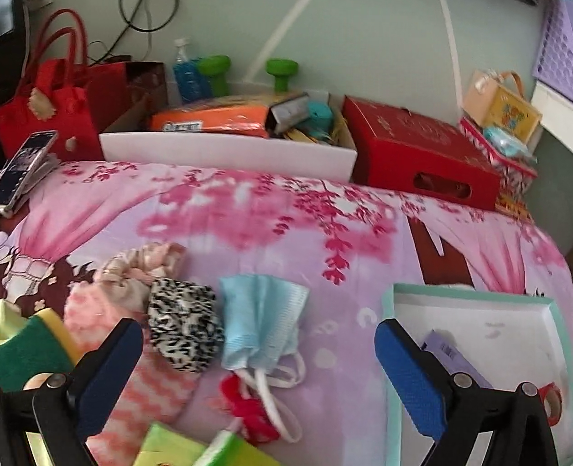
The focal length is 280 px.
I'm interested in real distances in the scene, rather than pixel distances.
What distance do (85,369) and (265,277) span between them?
18.2 cm

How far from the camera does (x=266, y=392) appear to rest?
159 mm

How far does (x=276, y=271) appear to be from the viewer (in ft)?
0.889

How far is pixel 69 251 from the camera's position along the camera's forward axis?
0.241m

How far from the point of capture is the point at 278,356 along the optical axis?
18.8 centimetres

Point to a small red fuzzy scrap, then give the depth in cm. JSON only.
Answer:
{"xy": [249, 411], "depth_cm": 15.7}

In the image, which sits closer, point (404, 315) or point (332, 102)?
point (404, 315)

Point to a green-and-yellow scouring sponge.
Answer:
[18, 349]

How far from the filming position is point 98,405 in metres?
0.057

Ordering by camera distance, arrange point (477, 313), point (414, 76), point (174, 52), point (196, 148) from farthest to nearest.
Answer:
point (414, 76), point (174, 52), point (196, 148), point (477, 313)

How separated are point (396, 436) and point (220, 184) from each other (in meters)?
0.336

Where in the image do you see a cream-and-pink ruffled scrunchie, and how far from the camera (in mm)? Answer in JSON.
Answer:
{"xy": [139, 268], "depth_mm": 224}

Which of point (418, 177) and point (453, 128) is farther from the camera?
point (453, 128)

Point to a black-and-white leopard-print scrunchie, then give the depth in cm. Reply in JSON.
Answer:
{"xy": [185, 325], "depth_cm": 17.2}

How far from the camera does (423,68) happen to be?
1.844 feet

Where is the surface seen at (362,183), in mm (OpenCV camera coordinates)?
(136, -88, 487)

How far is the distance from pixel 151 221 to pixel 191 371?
179 millimetres

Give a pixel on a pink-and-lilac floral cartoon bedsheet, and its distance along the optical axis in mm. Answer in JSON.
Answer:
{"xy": [212, 219], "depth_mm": 307}

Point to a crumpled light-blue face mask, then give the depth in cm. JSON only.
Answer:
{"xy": [263, 316], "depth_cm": 19.9}

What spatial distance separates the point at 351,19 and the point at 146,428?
29.82 inches

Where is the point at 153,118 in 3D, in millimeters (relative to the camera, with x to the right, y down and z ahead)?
(-242, -216, 447)

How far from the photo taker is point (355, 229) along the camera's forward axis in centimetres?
33.1

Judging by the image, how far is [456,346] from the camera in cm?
22.9
